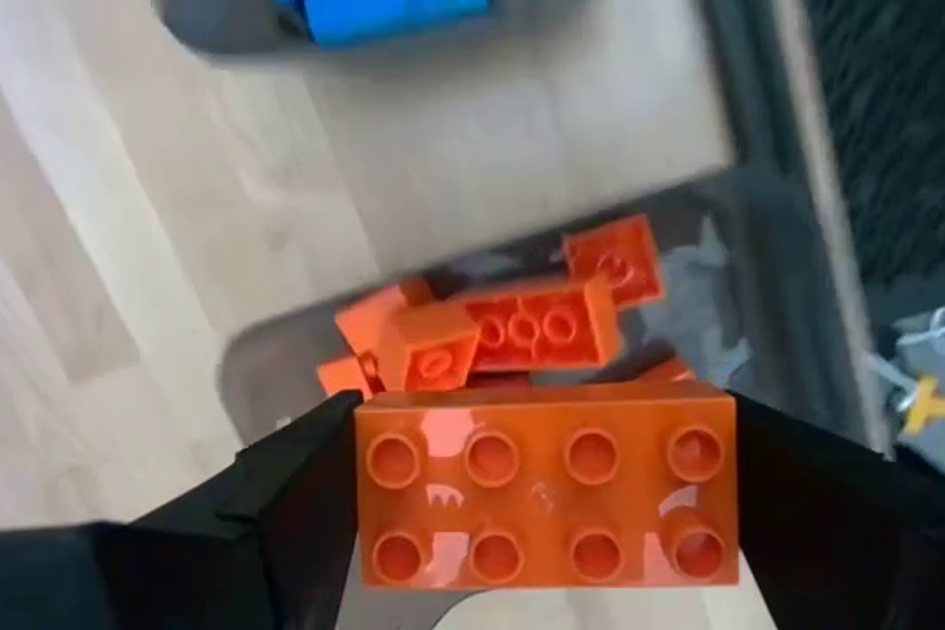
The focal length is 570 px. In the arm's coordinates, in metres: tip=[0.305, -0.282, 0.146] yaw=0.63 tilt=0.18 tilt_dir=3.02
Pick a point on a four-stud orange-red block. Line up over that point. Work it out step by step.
Four-stud orange-red block: pixel (559, 487)
Spot straight below the gripper: (547, 413)
Gap right in the image ≈ 0.003 m
Gap up in the image ≈ -0.004 m
Image right, in the arm's axes = (cos(yaw), sin(yaw)) = (cos(0.63), sin(0.63)) = (0.808, 0.589)
Image up, in the arm's axes = (-sin(yaw), cos(yaw)) = (-0.589, 0.808)
Move = gap right × image right + gap up × image up = 0.003 × (0.808, 0.589) + (-0.004) × (-0.589, 0.808) = (0.005, -0.001) m
Goal = tip + move = (0.305, -0.282) + (0.005, -0.001) = (0.310, -0.283) m
Distance to move = √(0.005² + (-0.001)²) = 0.005 m
Lined up before moving (within 0.02 m)? 0.005 < 0.02, so yes
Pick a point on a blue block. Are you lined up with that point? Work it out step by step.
Blue block: pixel (340, 28)
Spot straight below the gripper: (547, 413)
Gap right in the image ≈ -0.080 m
Gap up in the image ≈ 0.096 m
Image right, in the arm's axes = (cos(yaw), sin(yaw)) = (cos(0.63), sin(0.63)) = (0.808, 0.589)
Image up, in the arm's axes = (-sin(yaw), cos(yaw)) = (-0.589, 0.808)
Move = gap right × image right + gap up × image up = -0.080 × (0.808, 0.589) + 0.096 × (-0.589, 0.808) = (-0.121, 0.030) m
Goal = tip + move = (0.305, -0.282) + (-0.121, 0.030) = (0.184, -0.252) m
Distance to move = √((-0.121)² + 0.030²) = 0.125 m
Lined up (within 0.02 m)? 0.125 ≥ 0.02, so no
